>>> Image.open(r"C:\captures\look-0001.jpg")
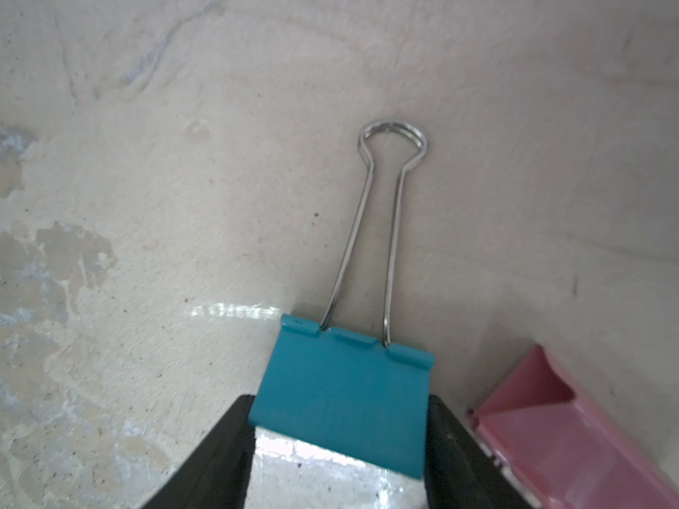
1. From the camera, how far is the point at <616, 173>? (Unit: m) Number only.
0.08
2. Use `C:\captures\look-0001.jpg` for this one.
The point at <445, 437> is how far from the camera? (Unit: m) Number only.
0.08
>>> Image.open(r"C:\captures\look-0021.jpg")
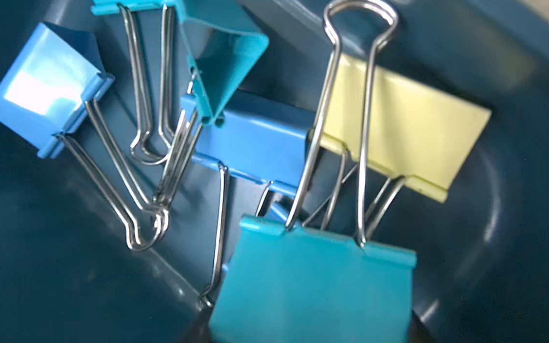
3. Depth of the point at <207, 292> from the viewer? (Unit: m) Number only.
0.16
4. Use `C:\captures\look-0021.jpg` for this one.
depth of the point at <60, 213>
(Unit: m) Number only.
0.16
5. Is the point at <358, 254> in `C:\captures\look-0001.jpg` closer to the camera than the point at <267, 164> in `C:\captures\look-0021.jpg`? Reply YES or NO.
YES
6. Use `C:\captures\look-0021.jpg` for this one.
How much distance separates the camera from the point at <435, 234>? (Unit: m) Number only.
0.13
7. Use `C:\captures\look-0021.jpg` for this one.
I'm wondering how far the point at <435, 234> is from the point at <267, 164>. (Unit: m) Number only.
0.07
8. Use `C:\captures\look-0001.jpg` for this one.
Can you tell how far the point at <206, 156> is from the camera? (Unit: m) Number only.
0.10
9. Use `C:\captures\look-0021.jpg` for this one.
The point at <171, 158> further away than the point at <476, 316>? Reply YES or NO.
YES
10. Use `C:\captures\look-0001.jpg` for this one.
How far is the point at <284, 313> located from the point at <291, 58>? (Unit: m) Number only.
0.08
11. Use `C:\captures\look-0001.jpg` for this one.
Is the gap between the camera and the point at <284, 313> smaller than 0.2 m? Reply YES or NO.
YES
